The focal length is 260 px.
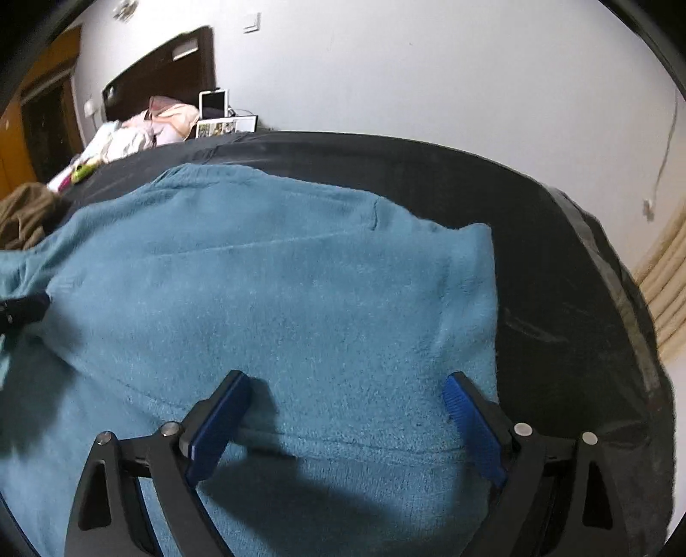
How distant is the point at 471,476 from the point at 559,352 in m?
0.109

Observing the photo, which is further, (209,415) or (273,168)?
(273,168)

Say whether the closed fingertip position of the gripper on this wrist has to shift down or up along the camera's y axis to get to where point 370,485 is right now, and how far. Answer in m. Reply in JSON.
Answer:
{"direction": "down", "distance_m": 0.035}

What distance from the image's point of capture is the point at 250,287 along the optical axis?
0.134 metres

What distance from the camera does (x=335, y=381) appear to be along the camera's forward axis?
0.347ft

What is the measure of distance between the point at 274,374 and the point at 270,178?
0.610 feet

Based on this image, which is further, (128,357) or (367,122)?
(367,122)

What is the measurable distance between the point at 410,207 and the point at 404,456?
0.632ft

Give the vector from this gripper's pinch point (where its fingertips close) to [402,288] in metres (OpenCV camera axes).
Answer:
(0.028, -0.042, 0.002)

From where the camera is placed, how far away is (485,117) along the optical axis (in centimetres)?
53.6

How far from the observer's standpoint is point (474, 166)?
0.299 m

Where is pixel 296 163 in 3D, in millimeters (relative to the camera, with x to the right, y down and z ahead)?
(-55, -151, 263)

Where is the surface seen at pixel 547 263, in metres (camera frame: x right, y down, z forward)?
(0.182, -0.033, 0.185)

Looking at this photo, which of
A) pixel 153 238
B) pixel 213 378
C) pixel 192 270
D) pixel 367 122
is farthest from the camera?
pixel 367 122

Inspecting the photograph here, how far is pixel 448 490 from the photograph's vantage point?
8.0 cm

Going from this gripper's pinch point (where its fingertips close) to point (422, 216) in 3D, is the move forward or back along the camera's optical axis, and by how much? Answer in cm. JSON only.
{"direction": "forward", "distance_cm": 7.8}

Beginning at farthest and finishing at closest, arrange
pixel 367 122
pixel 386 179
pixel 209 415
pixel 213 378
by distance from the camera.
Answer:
pixel 367 122, pixel 386 179, pixel 213 378, pixel 209 415

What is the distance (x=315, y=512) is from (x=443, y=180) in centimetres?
30.4

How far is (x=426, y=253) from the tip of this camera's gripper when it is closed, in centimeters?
7.8

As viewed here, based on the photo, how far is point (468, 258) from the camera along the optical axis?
13.5 centimetres

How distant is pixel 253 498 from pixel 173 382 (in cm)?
6.4

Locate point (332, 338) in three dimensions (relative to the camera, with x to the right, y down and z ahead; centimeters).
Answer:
(-0.6, 1.8, 11.7)

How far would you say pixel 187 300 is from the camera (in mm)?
127

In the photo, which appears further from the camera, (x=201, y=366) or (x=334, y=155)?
(x=334, y=155)

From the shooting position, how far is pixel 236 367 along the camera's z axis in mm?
109

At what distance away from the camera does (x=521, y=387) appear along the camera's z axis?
11.8cm

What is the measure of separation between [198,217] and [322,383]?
0.172 m
